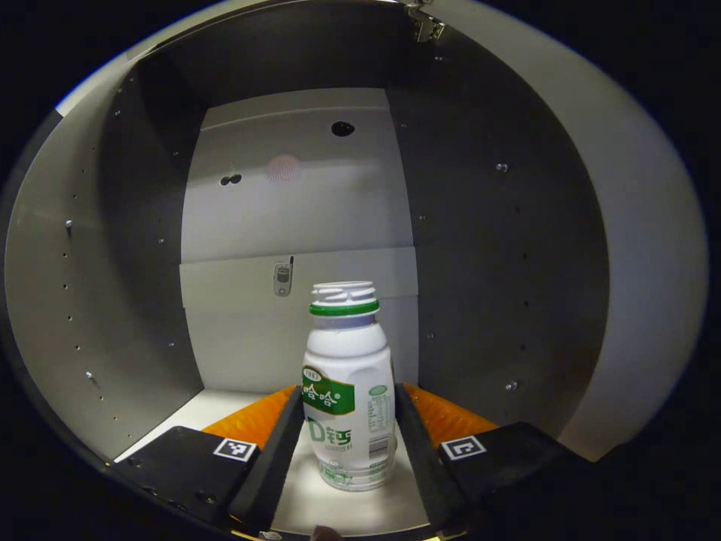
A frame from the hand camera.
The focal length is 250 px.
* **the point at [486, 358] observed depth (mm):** 157
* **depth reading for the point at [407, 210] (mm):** 345
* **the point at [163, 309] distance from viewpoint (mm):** 244
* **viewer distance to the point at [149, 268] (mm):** 221
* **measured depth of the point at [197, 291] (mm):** 297
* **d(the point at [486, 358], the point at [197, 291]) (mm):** 371
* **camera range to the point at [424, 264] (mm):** 299
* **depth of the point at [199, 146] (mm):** 307
